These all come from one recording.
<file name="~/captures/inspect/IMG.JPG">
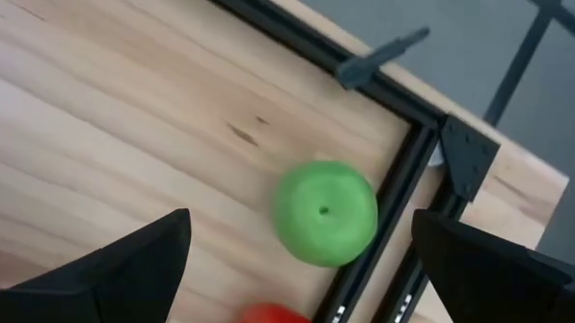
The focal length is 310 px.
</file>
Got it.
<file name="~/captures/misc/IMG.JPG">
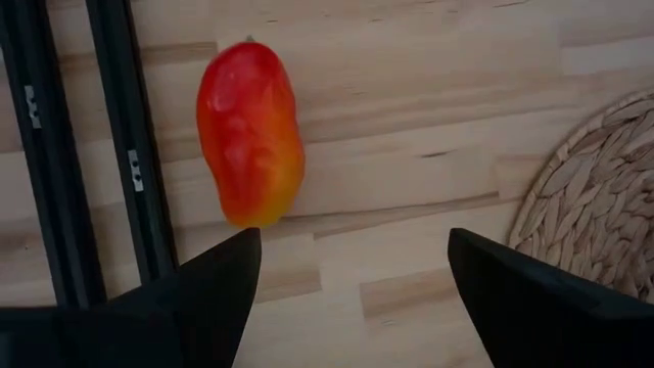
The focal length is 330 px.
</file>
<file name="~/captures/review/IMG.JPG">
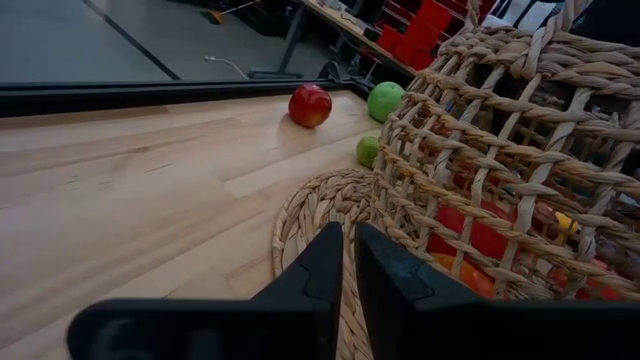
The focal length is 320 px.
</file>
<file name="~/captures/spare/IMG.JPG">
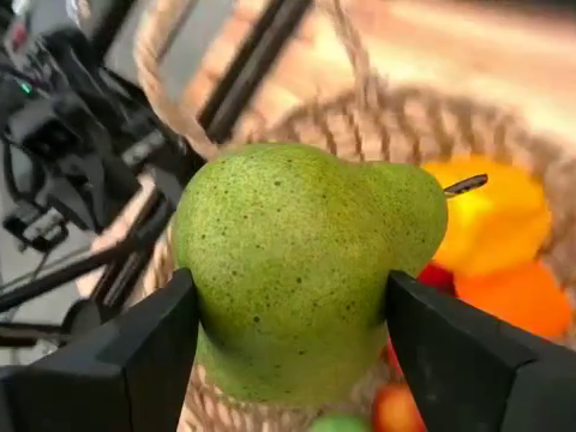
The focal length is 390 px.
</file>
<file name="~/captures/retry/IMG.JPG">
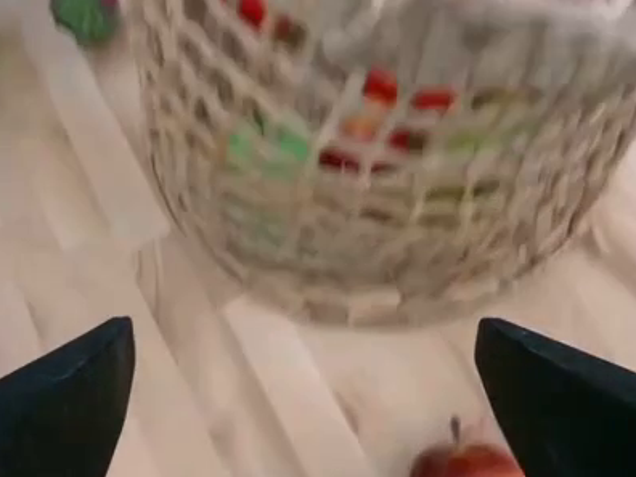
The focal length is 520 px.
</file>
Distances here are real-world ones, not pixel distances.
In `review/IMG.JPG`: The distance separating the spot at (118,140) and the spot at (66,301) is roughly 161 mm.
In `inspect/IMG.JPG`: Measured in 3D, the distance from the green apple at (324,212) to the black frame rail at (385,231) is 92 mm.
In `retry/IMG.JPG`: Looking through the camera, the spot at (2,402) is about 63 mm away.
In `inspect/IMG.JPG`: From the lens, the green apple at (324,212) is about 217 mm away.
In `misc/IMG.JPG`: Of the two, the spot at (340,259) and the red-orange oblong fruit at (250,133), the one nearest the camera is the red-orange oblong fruit at (250,133).
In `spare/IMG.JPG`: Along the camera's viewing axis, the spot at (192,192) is 108 mm out.
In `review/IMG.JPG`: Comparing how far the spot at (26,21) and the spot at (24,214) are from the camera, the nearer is the spot at (24,214).
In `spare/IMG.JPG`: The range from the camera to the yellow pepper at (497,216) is 243 mm.
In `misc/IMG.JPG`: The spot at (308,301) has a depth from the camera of 255 mm.
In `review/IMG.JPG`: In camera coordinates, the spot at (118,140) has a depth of 293 mm.
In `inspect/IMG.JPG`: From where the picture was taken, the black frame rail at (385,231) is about 279 mm away.
